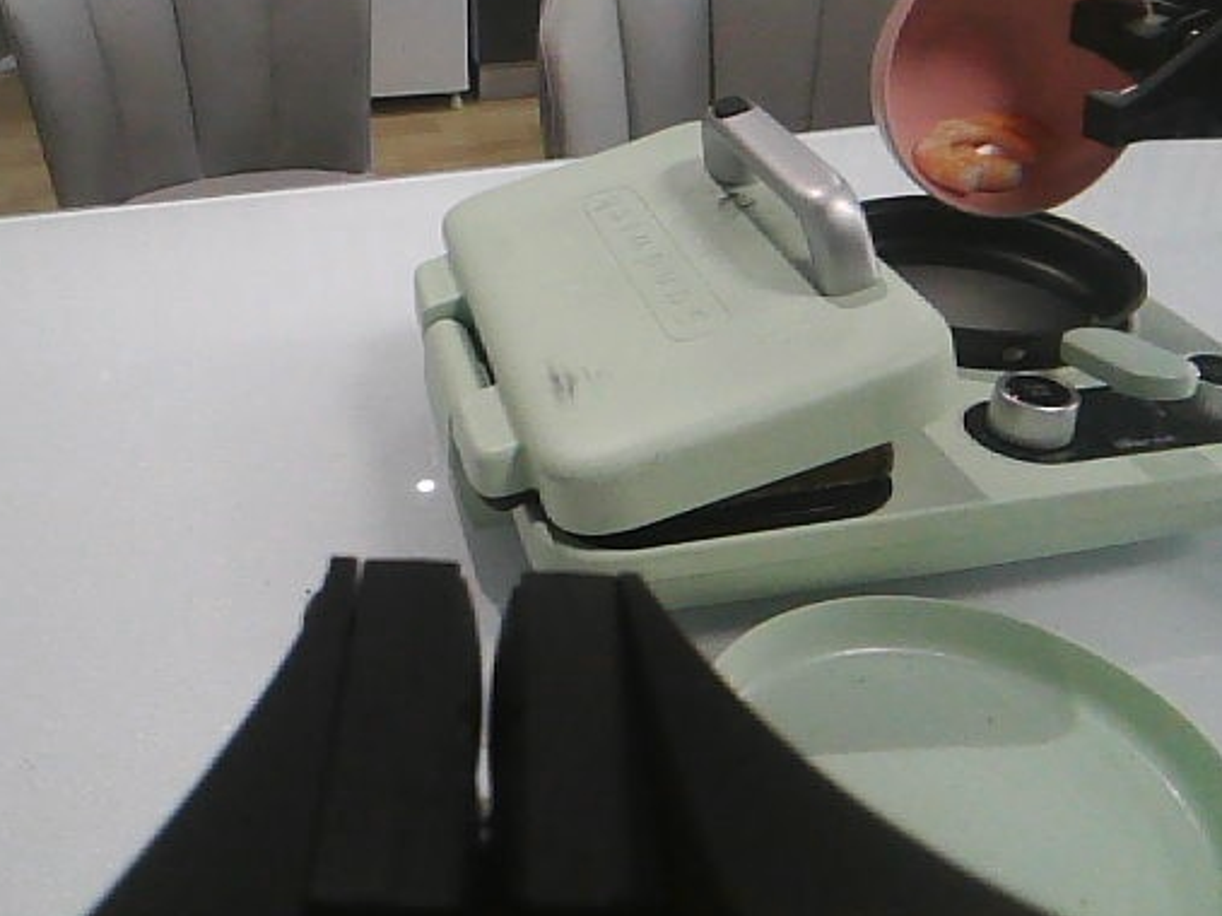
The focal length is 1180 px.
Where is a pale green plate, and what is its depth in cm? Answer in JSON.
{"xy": [974, 726], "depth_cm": 43.1}
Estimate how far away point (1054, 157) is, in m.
0.586
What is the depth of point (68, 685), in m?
0.465
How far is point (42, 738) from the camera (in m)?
0.442
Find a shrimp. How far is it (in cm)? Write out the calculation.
Position in the image: (979, 153)
Edge pixels: (914, 158), (1037, 149)
Span in pixels = √((1037 - 914)² + (158 - 149)²) = 123 px
True span ≈ 6.3 cm
Depth = focal length · true span / span in pixels = 1180 · 6.3 / 123 = 60.4 cm
